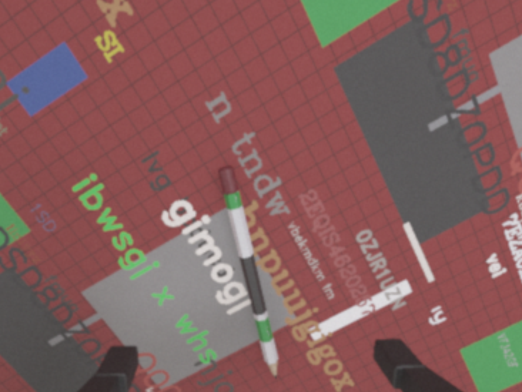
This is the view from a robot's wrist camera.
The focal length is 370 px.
**left/right + up/down from the gripper axis to the point at column 397, row 160
(1) right by 89 millimetres and up by 58 millimetres
(2) left by 89 millimetres and up by 58 millimetres
(3) right by 89 millimetres and down by 58 millimetres
(4) left by 89 millimetres and down by 58 millimetres**
(1)

**if the hand moves 200 millimetres straight ahead, does it still fall short of the pencil
(1) Yes
(2) No**
(2)

**can u tell if the point at column 485, row 24 is left or right of gripper
(1) right
(2) left**
(1)

